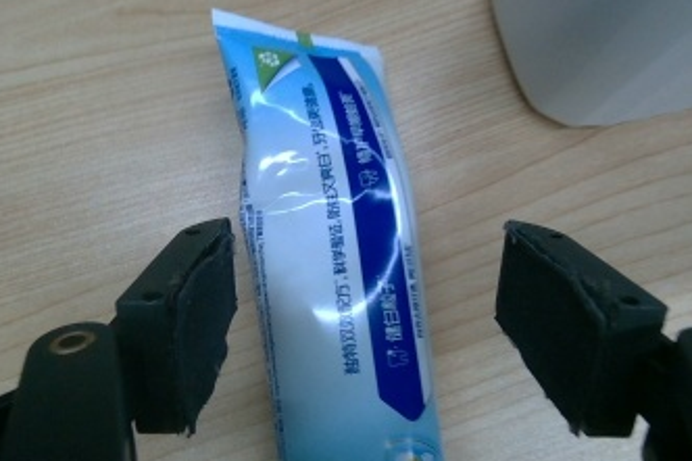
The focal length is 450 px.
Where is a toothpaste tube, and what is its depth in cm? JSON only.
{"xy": [326, 211], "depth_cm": 11.7}
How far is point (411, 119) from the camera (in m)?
0.15
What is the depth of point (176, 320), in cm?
6.9
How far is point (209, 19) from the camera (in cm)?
16.5
